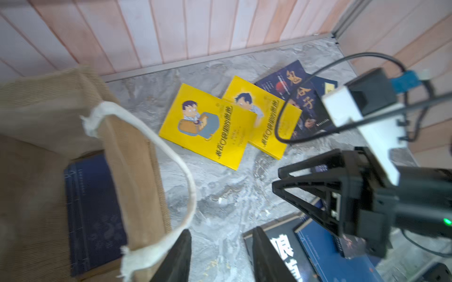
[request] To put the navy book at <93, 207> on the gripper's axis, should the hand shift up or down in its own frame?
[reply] down
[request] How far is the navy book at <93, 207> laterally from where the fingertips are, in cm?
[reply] 24.1cm to the left
